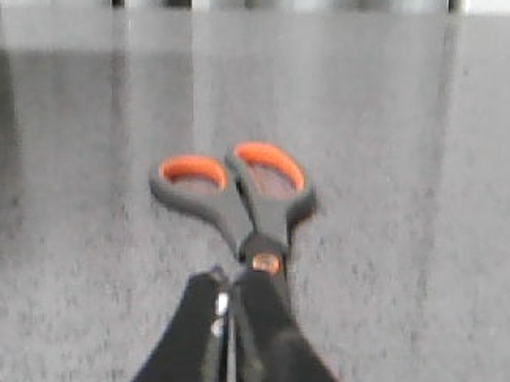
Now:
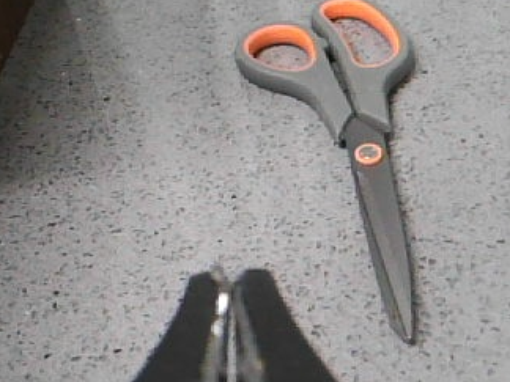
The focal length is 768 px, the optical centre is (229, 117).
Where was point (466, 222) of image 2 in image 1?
[352, 335]
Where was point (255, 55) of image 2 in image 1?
[168, 180]
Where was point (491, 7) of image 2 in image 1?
[389, 171]
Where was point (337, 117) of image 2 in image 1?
[239, 233]
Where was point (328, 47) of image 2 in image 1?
[237, 179]
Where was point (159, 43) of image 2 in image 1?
[77, 164]
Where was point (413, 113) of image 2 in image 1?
[310, 244]
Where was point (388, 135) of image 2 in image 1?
[285, 256]
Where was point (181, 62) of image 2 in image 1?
[96, 181]
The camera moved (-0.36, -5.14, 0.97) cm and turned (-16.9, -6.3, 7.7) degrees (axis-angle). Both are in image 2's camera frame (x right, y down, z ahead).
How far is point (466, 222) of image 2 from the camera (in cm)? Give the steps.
Match in image 1: (352, 335)
Lens distortion: small
Corrected for the turn = (352, 335) rotated by (16.9, 6.3, -7.7) degrees = (448, 82)
Parallax in y = 82 - 222 = -140 px
Pixels from centre = 82 - 117 = -35 px
Depth = (focal length × move down - pixels from centre × move ahead) / parallax = (768 × (-5.14) - (-35) × 0.97) / (-140) = (-3947.52 - (-33.95)) / (-140) = -3913.57 / (-140) = 28.0 cm
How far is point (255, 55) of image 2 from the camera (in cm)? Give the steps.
Match in image 1: (168, 180)
Lens distortion: small
Corrected for the turn = (168, 180) rotated by (16.9, 6.3, -7.7) degrees = (246, -47)
Parallax in y = -47 - 55 = -102 px
Pixels from centre = -47 - 117 = -164 px
Depth = (focal length × move down - pixels from centre × move ahead) / parallax = (768 × (-5.14) - (-164) × 0.97) / (-102) = (-3947.52 - (-159.08)) / (-102) = -3788.44 / (-102) = 37.1 cm
